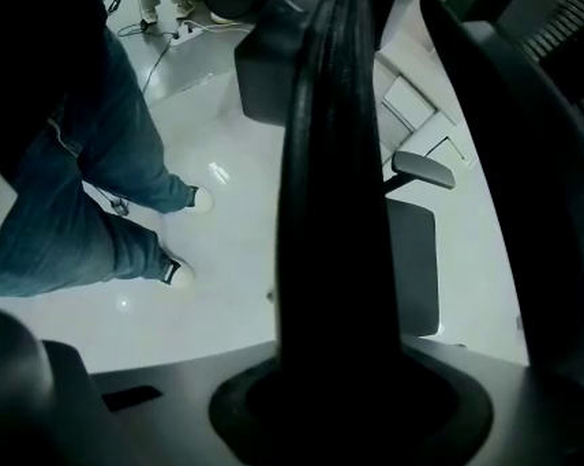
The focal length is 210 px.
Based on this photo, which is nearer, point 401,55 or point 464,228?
point 401,55

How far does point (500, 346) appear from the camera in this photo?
102.8 centimetres

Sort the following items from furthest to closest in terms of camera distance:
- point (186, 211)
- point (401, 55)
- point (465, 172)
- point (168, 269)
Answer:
point (465, 172)
point (186, 211)
point (168, 269)
point (401, 55)

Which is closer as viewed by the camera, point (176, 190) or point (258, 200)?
point (176, 190)

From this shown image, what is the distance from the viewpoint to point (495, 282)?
1.181 m

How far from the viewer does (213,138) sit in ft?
3.809

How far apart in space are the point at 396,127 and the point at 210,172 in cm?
96.4

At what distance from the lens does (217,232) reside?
1.049 metres

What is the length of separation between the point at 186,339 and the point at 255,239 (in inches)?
23.43

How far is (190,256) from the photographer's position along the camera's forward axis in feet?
3.295

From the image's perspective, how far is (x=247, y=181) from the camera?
112.7 centimetres

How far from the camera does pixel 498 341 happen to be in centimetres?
104.0

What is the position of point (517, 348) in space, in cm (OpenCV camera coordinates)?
(206.5, 116.4, 103.6)

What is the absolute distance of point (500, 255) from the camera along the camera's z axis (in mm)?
1268

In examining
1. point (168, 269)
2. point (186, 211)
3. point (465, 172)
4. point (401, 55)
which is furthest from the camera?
point (465, 172)

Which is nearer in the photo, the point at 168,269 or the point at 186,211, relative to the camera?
the point at 168,269

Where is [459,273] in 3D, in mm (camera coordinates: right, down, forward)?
(1193, 305, 1151)

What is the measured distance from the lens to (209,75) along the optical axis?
0.969 meters

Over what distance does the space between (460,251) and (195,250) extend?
5.675 ft

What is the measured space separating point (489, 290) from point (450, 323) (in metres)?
0.564

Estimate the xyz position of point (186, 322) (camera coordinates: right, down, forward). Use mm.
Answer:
(-518, 413, 933)

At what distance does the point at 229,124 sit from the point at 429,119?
109.2 cm

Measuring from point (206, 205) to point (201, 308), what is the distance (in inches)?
19.62
